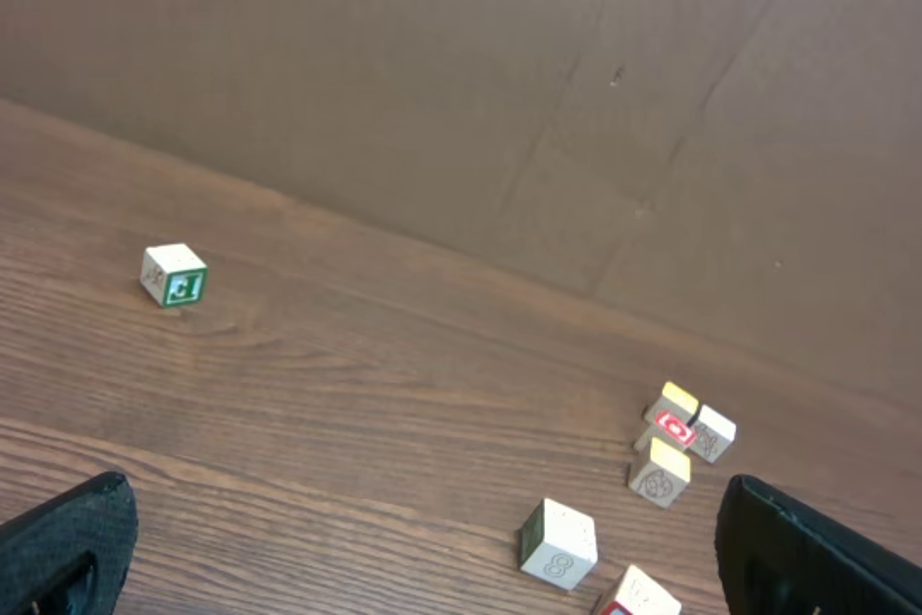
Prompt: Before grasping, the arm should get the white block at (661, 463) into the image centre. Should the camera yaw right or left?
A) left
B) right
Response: B

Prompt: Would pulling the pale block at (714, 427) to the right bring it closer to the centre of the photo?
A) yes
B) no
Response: B

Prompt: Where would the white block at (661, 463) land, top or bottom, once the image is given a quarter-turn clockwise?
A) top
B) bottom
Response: B

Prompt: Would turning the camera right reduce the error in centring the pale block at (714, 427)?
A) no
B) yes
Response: B

